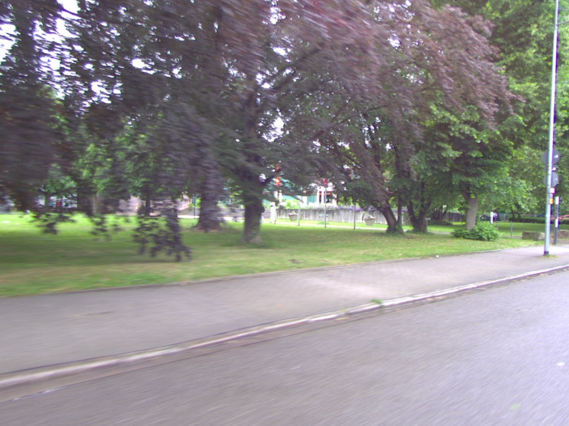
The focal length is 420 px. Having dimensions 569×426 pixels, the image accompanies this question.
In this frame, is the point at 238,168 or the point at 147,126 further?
the point at 238,168

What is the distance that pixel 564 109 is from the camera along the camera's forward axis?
1929 cm

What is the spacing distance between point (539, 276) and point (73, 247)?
42.9 feet

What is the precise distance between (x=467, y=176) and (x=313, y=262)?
13.6 metres

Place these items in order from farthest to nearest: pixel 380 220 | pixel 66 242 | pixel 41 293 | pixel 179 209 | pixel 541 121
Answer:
pixel 380 220 → pixel 541 121 → pixel 66 242 → pixel 179 209 → pixel 41 293

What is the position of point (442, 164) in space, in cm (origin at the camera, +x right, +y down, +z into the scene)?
(758, -225, 2097)

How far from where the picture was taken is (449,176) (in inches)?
1005

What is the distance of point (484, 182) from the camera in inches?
868

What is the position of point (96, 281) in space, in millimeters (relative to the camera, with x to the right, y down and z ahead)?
(-3348, 1184, 7364)

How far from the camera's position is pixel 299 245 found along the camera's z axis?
15404 millimetres

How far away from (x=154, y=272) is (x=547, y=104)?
19.5m

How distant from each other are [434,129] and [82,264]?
17450mm

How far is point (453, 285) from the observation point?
9.56 meters

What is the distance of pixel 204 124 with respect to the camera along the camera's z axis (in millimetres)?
11399

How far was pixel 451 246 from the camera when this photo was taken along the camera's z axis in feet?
55.2

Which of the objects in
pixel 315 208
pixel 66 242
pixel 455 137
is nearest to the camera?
pixel 66 242

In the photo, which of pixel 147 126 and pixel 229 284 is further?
pixel 147 126

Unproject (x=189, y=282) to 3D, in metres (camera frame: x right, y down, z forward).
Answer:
(-1.81, 1.28, 7.94)

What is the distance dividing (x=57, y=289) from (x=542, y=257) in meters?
16.1

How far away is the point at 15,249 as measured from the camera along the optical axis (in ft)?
36.0

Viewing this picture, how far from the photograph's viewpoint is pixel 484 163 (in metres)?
22.6

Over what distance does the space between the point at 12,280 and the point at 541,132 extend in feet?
69.9
